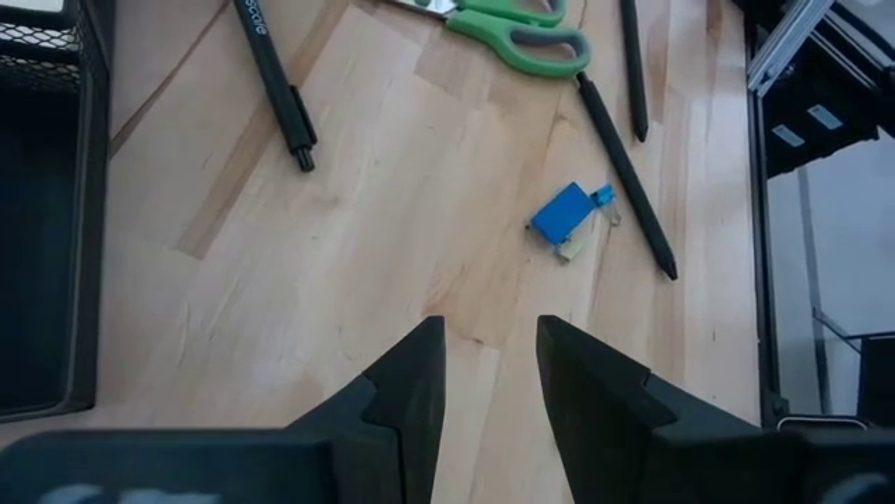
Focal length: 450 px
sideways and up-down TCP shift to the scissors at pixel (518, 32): 3.0 centimeters right, 9.0 centimeters up
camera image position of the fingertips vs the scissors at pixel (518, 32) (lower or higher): lower
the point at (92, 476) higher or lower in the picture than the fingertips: lower
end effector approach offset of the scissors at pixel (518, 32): 21.0 centimeters
